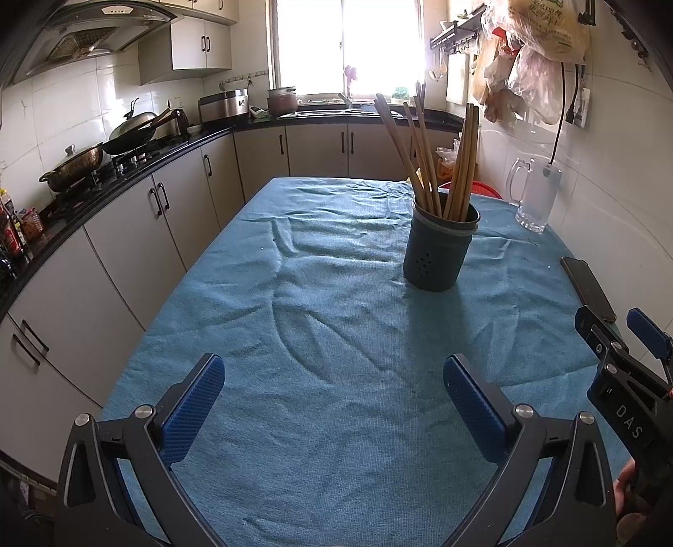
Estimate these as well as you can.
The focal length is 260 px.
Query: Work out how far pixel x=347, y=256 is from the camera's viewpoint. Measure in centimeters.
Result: It's roughly 36.2 centimeters from the lens.
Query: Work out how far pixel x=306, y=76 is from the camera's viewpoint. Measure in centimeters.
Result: It's roughly 157.0 centimeters from the lens.
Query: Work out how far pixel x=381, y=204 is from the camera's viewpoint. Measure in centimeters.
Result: It's roughly 49.3 centimeters from the lens.
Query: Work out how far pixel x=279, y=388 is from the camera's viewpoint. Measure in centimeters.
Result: It's roughly 21.6 centimeters from the lens.
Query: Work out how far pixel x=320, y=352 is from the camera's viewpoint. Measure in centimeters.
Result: It's roughly 24.7 centimeters from the lens.
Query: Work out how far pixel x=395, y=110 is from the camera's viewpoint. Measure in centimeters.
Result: It's roughly 158.4 centimeters from the lens.
